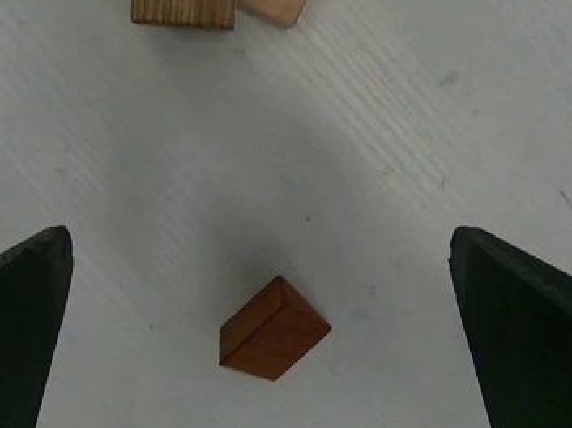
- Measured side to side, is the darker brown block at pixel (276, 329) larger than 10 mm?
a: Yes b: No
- a: Yes
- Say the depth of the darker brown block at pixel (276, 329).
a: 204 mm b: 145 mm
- a: 204 mm
